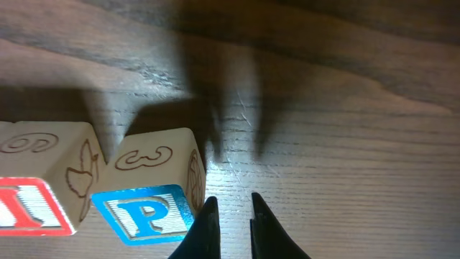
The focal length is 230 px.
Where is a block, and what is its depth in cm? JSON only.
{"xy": [52, 158], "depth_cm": 7.4}
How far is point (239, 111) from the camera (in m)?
0.090
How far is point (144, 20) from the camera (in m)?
0.072
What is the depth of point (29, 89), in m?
0.084
